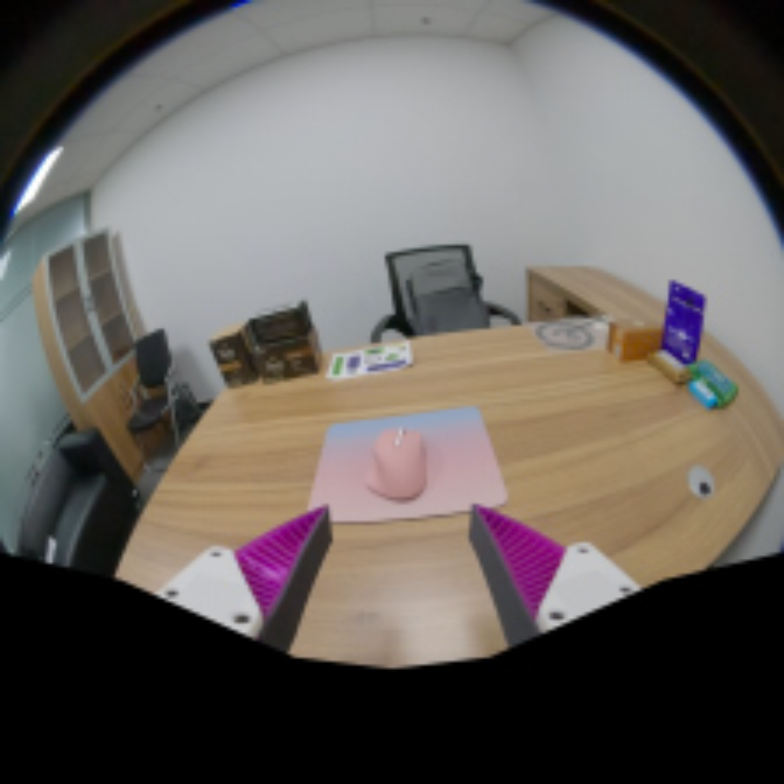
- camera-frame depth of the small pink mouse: 38.2 cm
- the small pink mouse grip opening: 6.9 cm
